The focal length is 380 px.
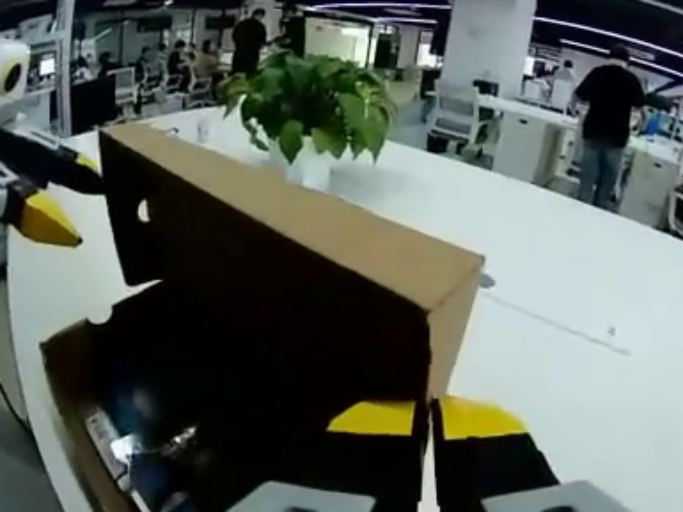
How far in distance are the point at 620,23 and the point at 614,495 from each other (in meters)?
6.545

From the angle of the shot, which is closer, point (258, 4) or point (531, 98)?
point (531, 98)

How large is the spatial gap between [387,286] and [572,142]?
354.5 cm

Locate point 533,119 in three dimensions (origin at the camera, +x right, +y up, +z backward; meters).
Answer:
(1.564, 1.150, -2.674)

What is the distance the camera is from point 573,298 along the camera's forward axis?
49.1cm

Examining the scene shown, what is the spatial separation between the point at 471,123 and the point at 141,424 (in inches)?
134.05

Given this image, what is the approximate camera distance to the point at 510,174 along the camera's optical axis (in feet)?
9.774

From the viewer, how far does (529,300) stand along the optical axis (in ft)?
1.621

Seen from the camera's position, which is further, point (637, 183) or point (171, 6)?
point (171, 6)

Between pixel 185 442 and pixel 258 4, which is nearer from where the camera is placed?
pixel 185 442

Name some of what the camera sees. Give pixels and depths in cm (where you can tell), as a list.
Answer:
- white table [637,397]: 31.4 cm
- shoe box [80,442]
- raised cardboard lid [290,257]

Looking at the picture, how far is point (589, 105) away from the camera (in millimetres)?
2092

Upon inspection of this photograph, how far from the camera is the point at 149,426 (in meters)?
0.272

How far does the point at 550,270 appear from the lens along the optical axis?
56.4 centimetres

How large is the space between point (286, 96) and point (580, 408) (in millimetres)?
677

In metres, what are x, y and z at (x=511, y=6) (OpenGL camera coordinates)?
(2.290, 3.668, -4.130)

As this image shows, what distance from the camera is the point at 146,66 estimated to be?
5.184m

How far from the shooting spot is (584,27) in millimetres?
4173
